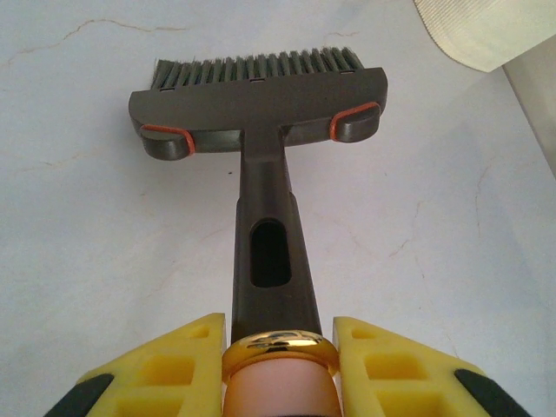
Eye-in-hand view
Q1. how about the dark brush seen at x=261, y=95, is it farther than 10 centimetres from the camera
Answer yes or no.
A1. yes

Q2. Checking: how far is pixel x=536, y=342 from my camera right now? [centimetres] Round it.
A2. 37 centimetres

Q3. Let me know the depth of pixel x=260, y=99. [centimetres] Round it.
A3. 18 centimetres

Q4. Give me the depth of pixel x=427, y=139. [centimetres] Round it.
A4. 40 centimetres

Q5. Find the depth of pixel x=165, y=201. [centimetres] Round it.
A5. 21 centimetres

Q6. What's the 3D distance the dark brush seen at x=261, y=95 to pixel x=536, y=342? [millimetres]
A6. 408 millimetres

